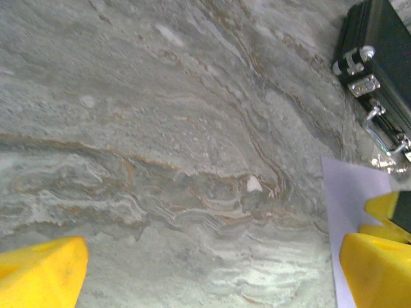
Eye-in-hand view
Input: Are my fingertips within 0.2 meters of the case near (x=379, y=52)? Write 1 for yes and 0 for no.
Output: 0
